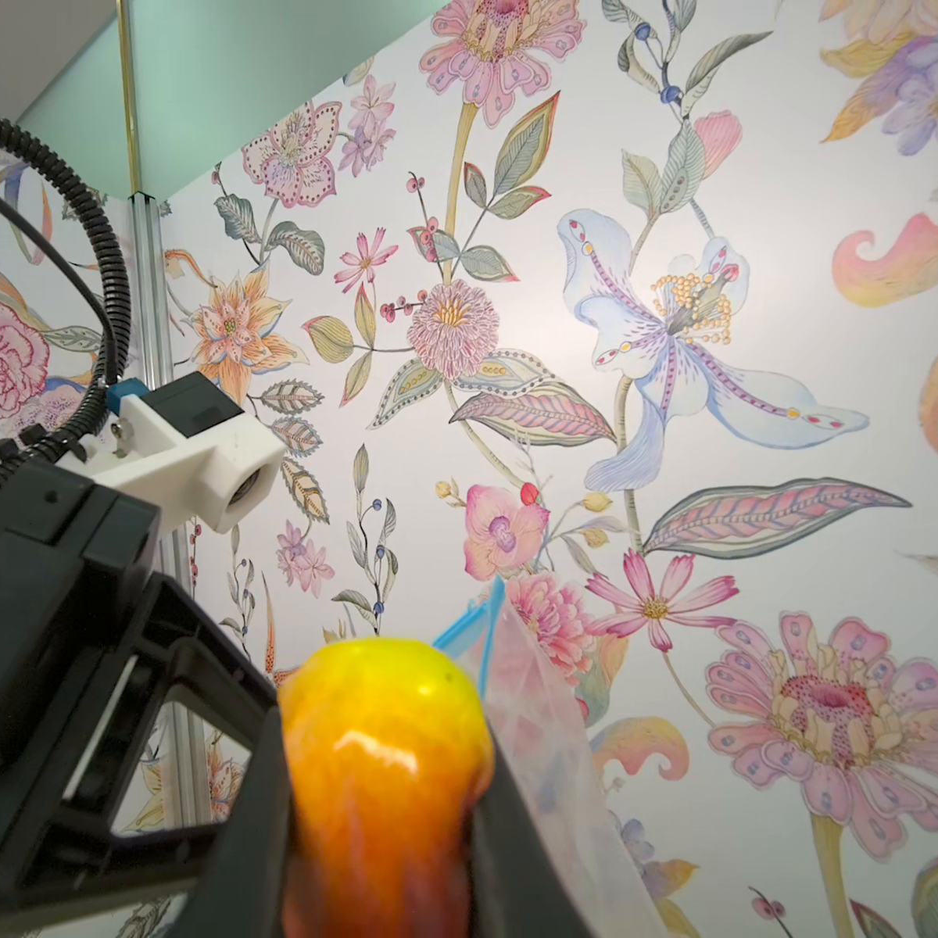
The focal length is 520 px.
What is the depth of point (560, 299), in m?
0.470
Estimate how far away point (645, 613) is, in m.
0.427
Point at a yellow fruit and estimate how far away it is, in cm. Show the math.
Location: (383, 714)
Edges: (292, 788), (485, 788)
Size in the image = 485 - 292 = 193 px
True size: about 2.6 cm
Distance = focal length * true size / size in the image = 520 * 2.6 / 193 = 7.0 cm
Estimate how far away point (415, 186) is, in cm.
55.2
